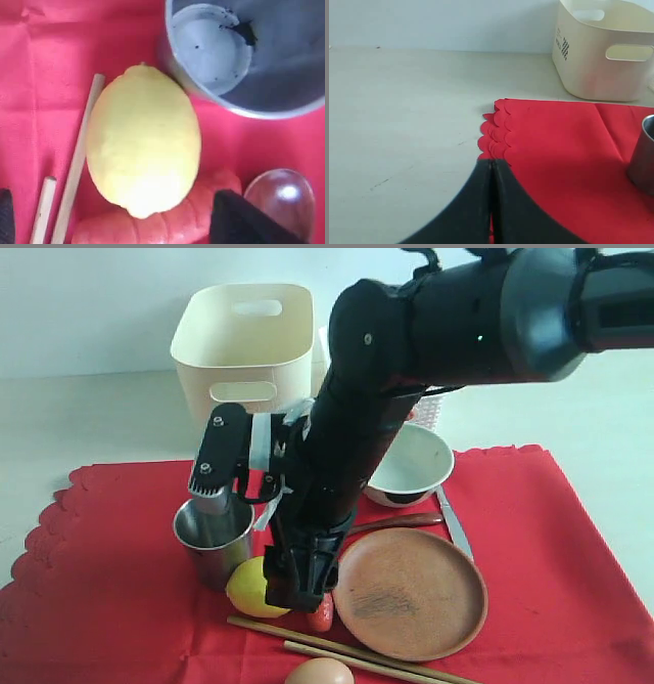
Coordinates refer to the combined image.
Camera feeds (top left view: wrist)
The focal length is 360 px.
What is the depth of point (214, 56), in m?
0.21
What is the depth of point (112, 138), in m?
0.16
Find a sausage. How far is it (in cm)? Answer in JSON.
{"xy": [149, 234], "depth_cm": 18.1}
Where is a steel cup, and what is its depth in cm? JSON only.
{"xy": [259, 34], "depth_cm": 20.1}
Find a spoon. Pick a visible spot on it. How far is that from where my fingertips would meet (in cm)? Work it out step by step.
Where the fingertips would meet: pixel (116, 216), depth ~ 12.0 cm
Spoon: pixel (280, 198), depth ~ 20.7 cm
Forward = object depth - fingertip depth = 20.7 - 12.0 = 8.7 cm
Right of the fingertips ~ 9.5 cm
Down from the fingertips ~ 1.4 cm
Total distance = sqrt(forward**2 + right**2 + down**2) = sqrt(8.7**2 + 9.5**2 + 1.4**2) = 13.0 cm
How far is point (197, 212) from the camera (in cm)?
18.9
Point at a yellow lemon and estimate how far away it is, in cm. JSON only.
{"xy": [143, 140], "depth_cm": 15.7}
